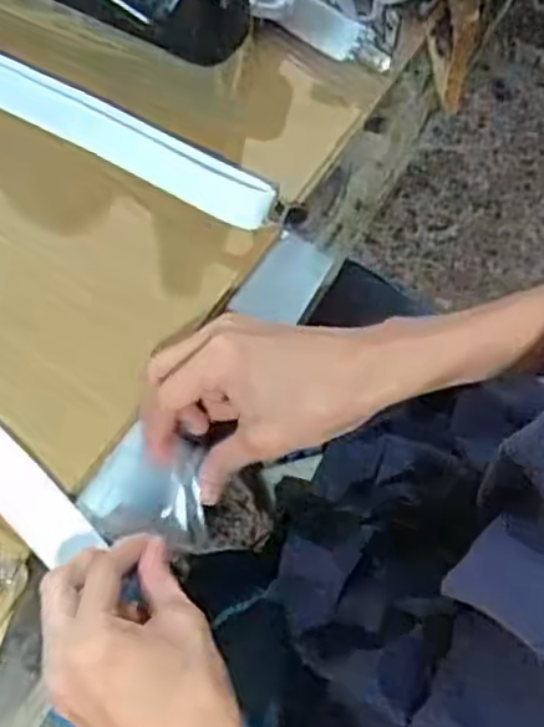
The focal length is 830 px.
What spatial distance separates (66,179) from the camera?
490 mm

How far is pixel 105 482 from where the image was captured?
45.3 cm

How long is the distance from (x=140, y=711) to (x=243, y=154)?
333mm

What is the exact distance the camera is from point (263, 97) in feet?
1.671

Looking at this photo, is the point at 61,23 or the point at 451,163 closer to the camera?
the point at 61,23

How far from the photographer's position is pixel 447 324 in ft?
1.383

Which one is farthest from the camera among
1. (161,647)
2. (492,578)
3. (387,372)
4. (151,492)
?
(151,492)

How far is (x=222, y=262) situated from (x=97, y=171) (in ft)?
0.307

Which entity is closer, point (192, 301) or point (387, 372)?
point (387, 372)

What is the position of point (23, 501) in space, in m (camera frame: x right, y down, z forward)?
(-0.131, 0.072, 0.431)

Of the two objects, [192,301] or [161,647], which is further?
[192,301]

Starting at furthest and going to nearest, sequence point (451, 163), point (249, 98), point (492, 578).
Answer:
point (451, 163), point (249, 98), point (492, 578)

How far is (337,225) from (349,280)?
0.127 metres

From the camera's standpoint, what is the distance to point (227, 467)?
1.441ft

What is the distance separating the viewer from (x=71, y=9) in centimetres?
46.6

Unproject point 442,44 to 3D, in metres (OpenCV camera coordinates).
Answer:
(0.115, -0.217, 0.565)

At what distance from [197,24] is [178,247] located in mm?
124

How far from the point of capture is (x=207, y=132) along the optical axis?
1.717 ft

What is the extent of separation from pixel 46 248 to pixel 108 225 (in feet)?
0.129

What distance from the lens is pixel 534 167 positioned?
4.795ft

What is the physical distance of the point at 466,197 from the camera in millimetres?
1421

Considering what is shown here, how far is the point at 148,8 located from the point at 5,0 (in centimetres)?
9.4

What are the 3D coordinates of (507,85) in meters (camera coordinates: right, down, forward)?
(0.413, -0.491, 1.476)
